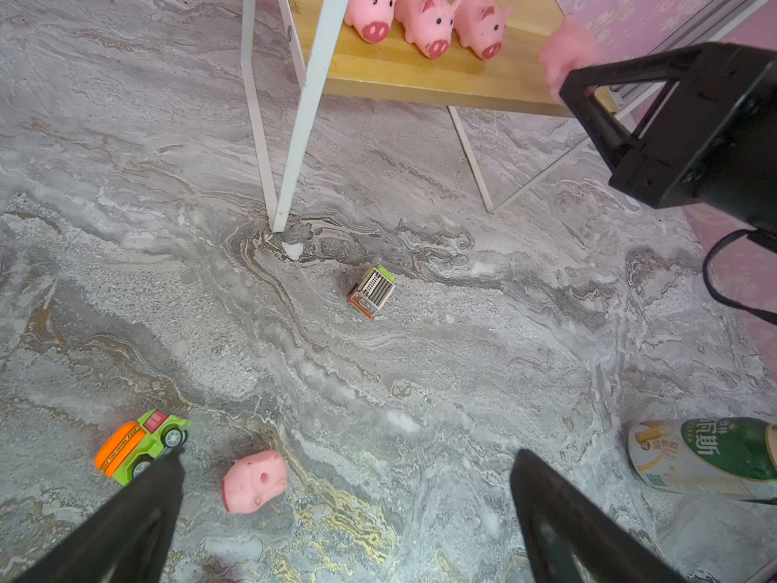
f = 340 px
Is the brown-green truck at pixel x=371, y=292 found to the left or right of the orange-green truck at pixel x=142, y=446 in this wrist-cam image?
right
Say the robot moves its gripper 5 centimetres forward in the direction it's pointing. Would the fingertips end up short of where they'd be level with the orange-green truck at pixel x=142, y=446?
Yes.
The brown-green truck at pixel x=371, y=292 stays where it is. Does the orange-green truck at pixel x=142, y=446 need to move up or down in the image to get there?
up
